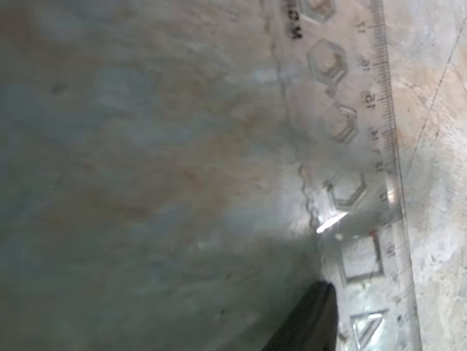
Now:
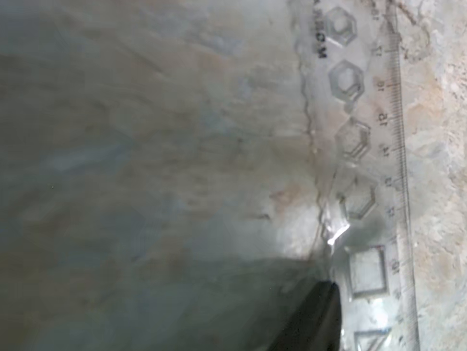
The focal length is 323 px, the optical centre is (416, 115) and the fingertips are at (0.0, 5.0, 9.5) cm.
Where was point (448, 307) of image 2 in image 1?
out of view
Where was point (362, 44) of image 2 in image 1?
[455, 21]
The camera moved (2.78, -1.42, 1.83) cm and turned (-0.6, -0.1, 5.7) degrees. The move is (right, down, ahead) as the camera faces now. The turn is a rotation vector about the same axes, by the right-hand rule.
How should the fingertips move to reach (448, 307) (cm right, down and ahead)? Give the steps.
Same point in image 1: out of view, so can't triangulate
Estimated depth ~ 13.8 cm
Right of the camera ~ 1.4 cm
Down from the camera ~ 7.7 cm
Offset = (right, down, depth) - fingertips = (1.4, 7.7, 13.8) - (0.0, 5.0, 9.5) = (1.4, 2.7, 4.3) cm
Would the fingertips close on that exact spot? no
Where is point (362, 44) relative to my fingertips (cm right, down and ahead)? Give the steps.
Same point in image 1: (455, 21)
Lens distortion: small
Without the rotation = (455, 21) rotated by (0.6, 0.1, -5.7) degrees = (446, 14)
Disparity in x = 446 - 362 = 84 px
Pixels from centre = 446 - 416 = 30 px
Depth = (focal length * move right - pixels from centre * move ahead) / disparity = (323 * 2.78 - 30 * 1.83) / 84 = (897.94 - 54.9) / 84 = 843.04 / 84 = 10.0 cm
Right of the camera = (x - centre x) * depth / focal length = (362 - 416) * 10.0 / 323 = -1.7 cm
Down from the camera = (y - centre y) * depth / focal length = (44 - 115) * 10.0 / 323 = -2.2 cm
Offset = (right, down, depth) - fingertips = (-1.7, -2.2, 10.0) - (0.0, 5.0, 9.5) = (-1.7, -7.2, 0.5) cm
Would the fingertips close on that exact spot? no
